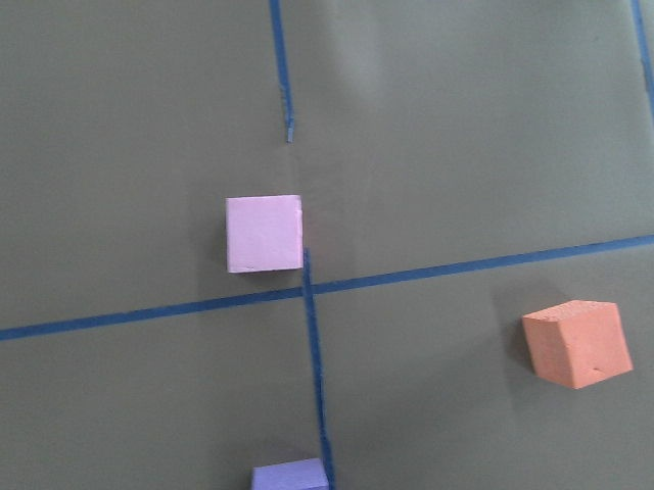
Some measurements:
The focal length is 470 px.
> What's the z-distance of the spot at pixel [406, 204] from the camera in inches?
18.5
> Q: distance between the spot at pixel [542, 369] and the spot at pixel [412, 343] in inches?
5.1
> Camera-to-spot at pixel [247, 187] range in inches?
17.8
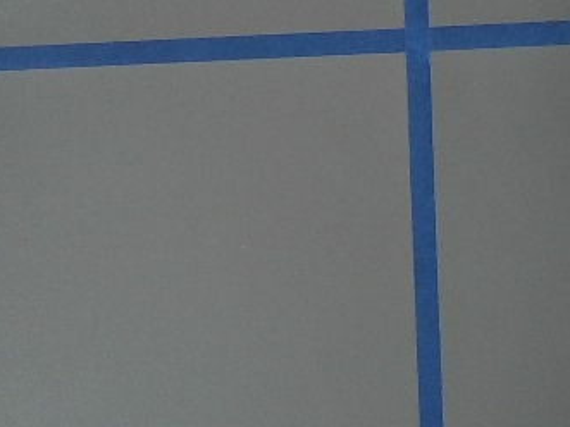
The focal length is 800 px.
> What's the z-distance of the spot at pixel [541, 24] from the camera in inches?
12.7
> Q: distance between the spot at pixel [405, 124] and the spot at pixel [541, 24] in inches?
2.7
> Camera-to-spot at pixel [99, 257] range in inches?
13.6
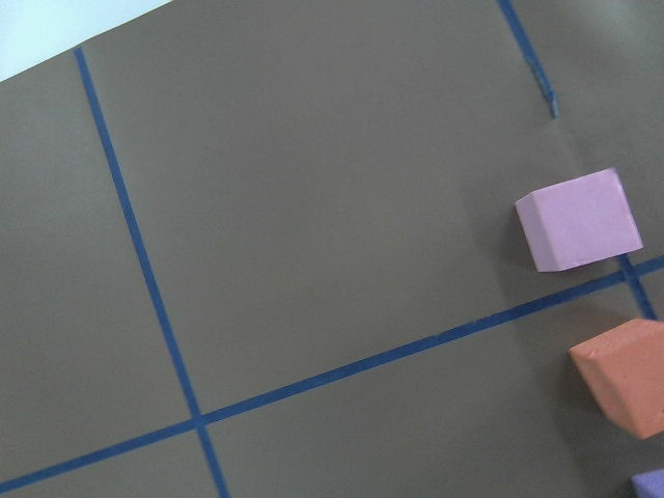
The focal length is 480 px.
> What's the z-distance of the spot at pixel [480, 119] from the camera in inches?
16.9
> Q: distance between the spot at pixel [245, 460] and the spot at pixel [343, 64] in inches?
14.9
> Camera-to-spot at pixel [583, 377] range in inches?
15.8
